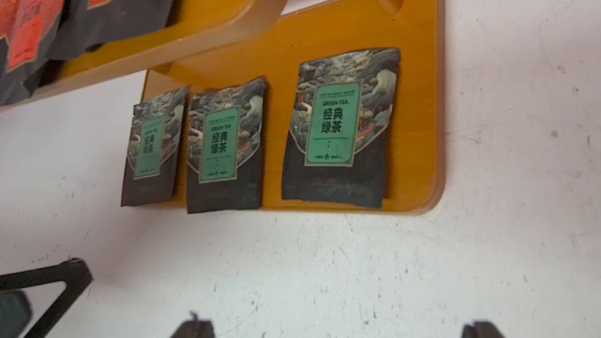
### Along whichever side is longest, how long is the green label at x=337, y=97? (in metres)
About 0.048 metres.

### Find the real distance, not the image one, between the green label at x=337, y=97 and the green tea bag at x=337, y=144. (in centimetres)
About 2.9 centimetres.

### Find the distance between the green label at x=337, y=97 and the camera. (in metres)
About 0.262 metres.

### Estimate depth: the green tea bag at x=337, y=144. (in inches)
About 9.8 inches.

